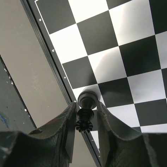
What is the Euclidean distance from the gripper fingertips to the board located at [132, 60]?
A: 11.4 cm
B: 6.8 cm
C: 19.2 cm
B
